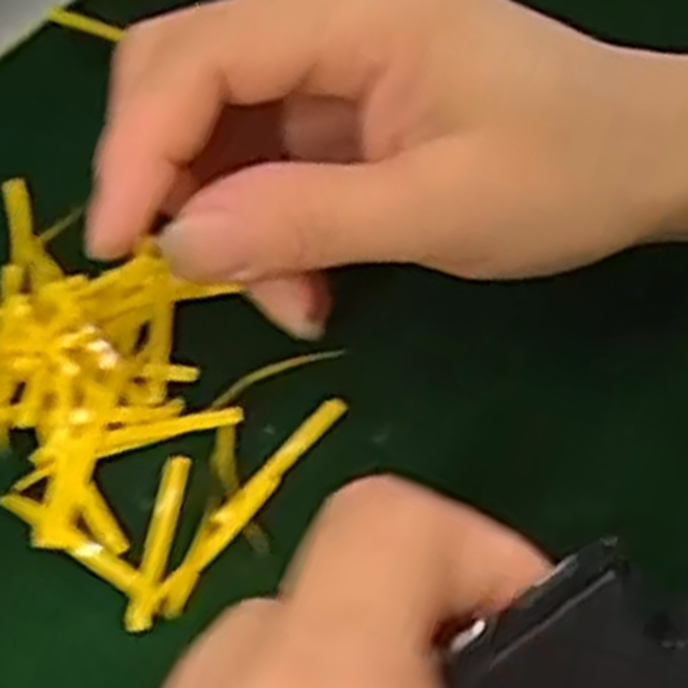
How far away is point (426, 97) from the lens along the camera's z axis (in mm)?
230

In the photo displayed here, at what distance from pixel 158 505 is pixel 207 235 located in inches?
2.48

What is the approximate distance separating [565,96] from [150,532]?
0.12 m

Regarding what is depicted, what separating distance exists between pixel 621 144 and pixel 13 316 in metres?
0.14

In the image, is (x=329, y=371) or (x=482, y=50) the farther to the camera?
(x=329, y=371)

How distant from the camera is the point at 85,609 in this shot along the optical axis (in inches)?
9.70

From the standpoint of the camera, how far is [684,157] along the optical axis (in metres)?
0.25

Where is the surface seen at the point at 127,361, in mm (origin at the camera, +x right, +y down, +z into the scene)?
(-50, 4, 277)

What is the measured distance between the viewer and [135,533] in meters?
0.26

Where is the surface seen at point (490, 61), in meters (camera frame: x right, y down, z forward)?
(0.028, -0.055, 0.235)

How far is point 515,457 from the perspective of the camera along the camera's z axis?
279 millimetres

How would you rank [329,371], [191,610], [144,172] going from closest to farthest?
[144,172]
[191,610]
[329,371]

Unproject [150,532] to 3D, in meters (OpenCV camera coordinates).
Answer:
(-0.041, 0.040, 0.256)

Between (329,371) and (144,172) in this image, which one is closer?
(144,172)

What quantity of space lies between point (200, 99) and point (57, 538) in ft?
0.32

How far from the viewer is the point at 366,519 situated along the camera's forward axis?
0.18 metres

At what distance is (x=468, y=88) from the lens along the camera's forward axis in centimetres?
23.1

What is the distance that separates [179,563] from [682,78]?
0.484ft

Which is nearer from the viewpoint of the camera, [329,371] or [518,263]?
[518,263]

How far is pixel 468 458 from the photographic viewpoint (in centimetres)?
28.0

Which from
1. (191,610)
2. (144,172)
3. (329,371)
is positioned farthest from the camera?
(329,371)

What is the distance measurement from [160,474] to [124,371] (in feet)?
0.09

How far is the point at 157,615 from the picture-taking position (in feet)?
0.81
